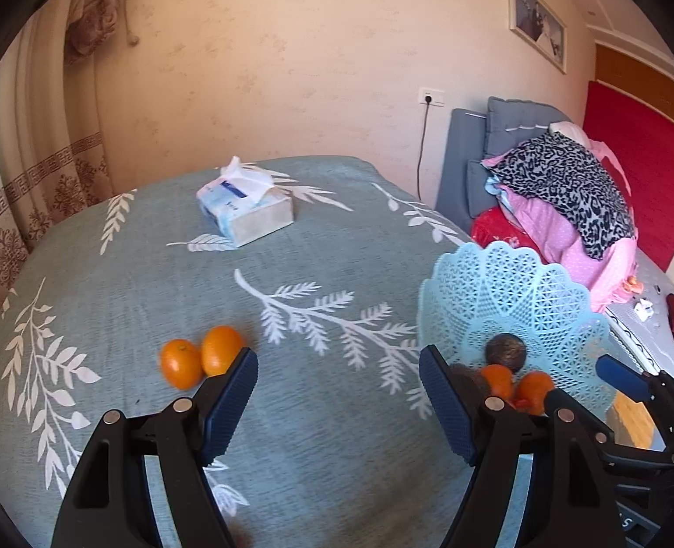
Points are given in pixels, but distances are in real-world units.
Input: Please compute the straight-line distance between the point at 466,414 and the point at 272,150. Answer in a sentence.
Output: The point at 272,150 lies at a distance from the point at 466,414 of about 1.152 m.
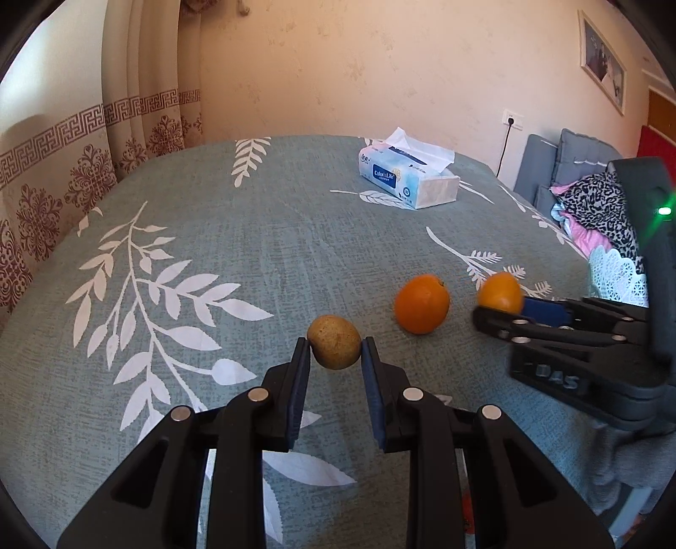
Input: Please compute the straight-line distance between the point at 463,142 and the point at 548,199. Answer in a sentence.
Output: The point at 548,199 lies at a distance from the point at 463,142 of about 0.607 m.
